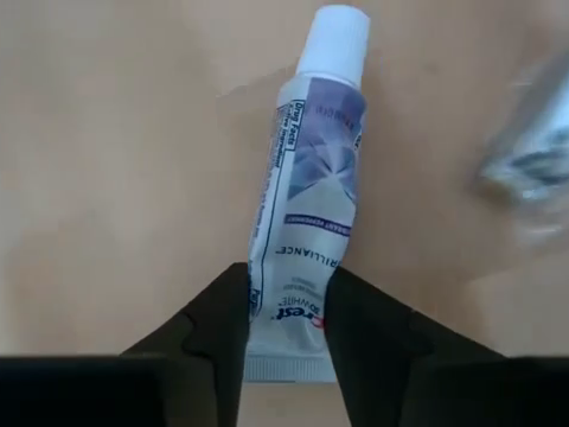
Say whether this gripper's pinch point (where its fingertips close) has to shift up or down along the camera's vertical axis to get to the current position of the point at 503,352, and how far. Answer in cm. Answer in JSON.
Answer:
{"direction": "down", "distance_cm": 1.8}

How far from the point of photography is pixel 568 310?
0.108 meters

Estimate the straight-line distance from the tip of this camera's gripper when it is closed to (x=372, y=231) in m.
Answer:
0.029

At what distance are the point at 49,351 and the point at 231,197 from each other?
0.080 metres

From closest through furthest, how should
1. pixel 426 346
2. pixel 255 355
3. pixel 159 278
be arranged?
pixel 426 346, pixel 255 355, pixel 159 278

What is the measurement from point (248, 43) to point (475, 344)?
0.341 feet

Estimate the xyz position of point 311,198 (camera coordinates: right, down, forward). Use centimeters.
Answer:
(0.6, -0.4, 9.5)

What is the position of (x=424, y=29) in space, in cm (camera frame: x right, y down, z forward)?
(4.1, -5.4, 11.7)

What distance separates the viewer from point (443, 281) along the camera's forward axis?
0.365ft

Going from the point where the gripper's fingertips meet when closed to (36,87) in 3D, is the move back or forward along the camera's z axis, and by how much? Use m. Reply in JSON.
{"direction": "forward", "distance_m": 0.018}

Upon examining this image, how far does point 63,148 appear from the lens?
0.411ft

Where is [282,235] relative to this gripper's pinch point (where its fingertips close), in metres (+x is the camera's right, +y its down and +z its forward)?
(-0.001, -0.015, -0.015)

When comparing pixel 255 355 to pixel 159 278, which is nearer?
pixel 255 355

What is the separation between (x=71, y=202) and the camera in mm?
124

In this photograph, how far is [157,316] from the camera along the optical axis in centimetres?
11.8

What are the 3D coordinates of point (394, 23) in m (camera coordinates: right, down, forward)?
(0.032, -0.057, 0.118)

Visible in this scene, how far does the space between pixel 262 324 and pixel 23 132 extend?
4.26 inches

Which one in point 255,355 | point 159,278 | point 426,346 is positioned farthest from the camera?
point 159,278

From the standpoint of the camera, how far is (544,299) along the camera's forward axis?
0.109 meters

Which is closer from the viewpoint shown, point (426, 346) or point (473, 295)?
point (426, 346)

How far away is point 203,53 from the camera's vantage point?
123 mm

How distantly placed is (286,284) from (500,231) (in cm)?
6.2

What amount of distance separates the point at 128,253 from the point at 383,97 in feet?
0.304

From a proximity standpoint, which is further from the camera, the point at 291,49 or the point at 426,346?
the point at 291,49

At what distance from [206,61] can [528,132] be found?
0.093 m

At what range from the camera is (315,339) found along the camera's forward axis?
9.8 cm

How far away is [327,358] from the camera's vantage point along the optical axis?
3.96 inches
